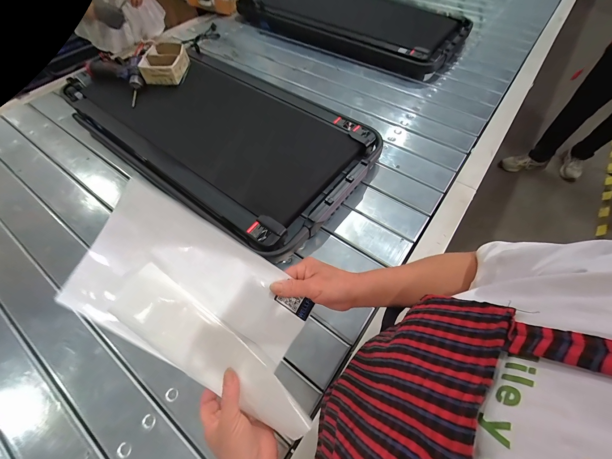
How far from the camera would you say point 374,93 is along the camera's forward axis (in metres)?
1.014

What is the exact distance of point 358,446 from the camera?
0.755 ft

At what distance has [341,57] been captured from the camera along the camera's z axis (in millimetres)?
1207

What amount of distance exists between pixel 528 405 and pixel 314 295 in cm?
20.5

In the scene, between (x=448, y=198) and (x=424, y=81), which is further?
(x=424, y=81)

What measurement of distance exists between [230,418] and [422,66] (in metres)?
1.290

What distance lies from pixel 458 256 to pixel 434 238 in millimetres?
330

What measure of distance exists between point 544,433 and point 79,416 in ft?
2.287

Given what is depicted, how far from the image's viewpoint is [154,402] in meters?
0.486

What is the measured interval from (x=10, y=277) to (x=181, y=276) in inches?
24.33

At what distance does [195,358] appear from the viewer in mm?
312

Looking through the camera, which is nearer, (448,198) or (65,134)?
(448,198)

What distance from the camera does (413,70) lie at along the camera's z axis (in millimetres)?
1070

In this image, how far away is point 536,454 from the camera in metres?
0.134

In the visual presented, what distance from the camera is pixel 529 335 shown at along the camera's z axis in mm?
174

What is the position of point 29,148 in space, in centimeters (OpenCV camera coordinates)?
(-96.7, -28.2, 90.5)

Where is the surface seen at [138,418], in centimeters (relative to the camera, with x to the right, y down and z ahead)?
(-30.7, 34.5, 47.4)

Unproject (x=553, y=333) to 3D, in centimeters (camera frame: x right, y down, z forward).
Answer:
(15.7, 6.6, 16.5)

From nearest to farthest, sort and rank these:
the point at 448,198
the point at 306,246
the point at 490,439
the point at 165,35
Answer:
the point at 490,439
the point at 306,246
the point at 448,198
the point at 165,35

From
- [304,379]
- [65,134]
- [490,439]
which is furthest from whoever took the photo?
[65,134]

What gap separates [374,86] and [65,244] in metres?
1.207

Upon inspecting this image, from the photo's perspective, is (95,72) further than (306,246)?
Yes

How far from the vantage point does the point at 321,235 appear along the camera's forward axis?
2.222ft
